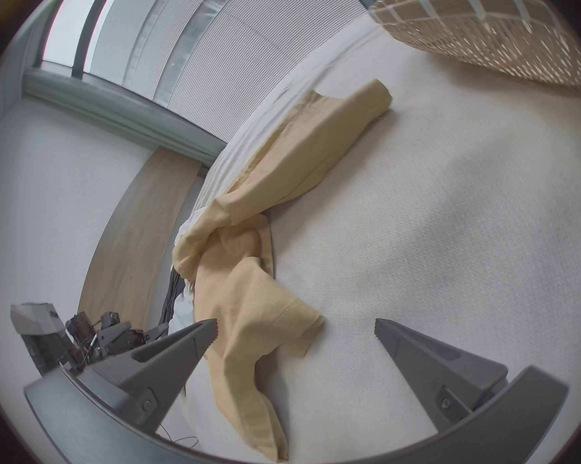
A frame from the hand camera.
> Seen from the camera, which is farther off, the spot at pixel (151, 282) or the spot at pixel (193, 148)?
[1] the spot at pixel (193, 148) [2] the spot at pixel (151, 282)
1
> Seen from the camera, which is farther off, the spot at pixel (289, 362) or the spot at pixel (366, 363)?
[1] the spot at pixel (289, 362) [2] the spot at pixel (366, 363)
1
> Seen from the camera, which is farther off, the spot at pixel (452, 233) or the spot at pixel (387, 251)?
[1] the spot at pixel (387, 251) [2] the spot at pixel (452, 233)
1
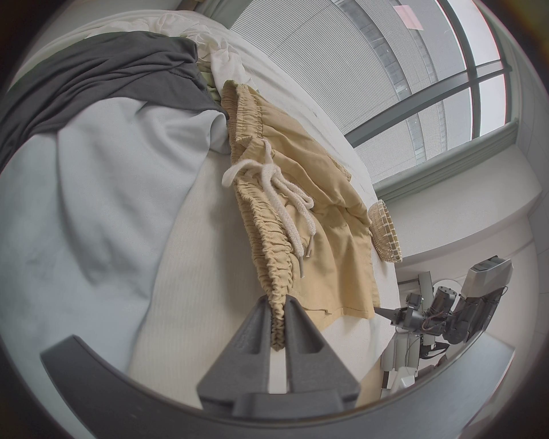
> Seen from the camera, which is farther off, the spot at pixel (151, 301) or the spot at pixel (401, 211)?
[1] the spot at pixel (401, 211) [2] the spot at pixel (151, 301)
1
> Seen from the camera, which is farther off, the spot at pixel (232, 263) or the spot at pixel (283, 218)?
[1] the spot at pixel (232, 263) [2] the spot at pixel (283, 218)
1
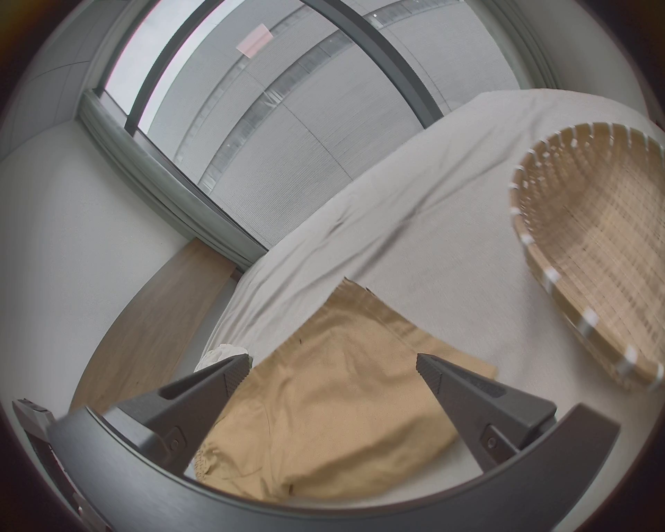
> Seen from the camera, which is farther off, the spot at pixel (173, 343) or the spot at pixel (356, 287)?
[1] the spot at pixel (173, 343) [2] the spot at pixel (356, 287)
1
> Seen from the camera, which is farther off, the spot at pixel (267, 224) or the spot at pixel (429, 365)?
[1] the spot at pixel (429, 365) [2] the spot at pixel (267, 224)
2
